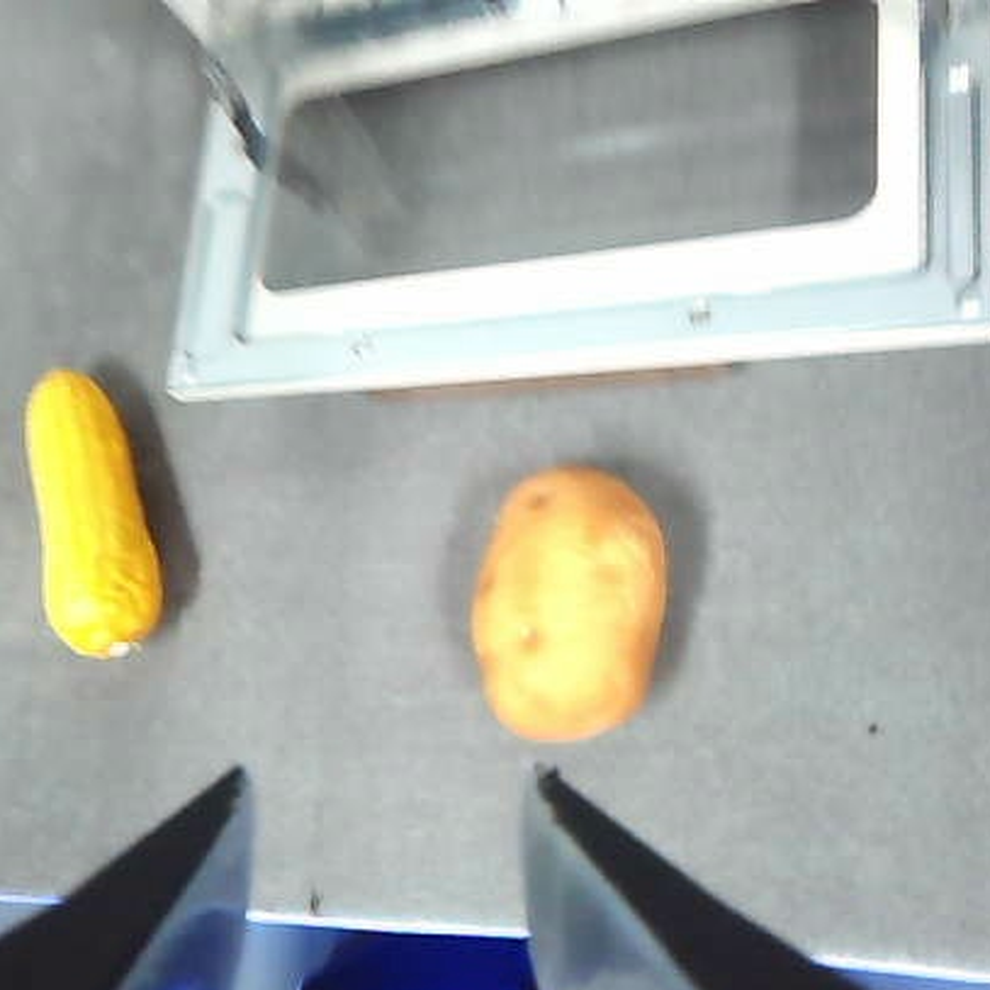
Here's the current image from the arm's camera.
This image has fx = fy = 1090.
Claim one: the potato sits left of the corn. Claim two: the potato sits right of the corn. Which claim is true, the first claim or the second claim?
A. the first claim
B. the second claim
B. the second claim

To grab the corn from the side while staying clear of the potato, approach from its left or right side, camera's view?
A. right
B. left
B. left

